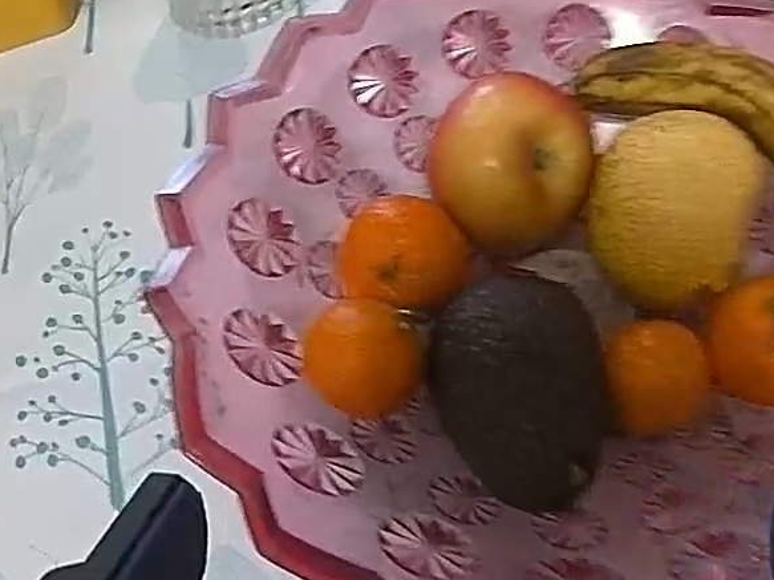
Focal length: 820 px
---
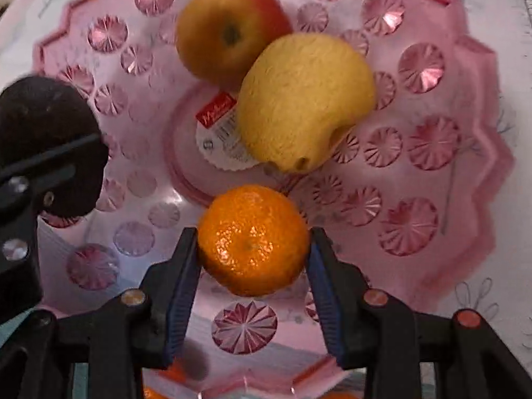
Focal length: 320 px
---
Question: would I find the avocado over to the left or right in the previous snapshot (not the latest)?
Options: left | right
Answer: right

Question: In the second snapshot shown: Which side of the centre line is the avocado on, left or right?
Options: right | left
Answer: left

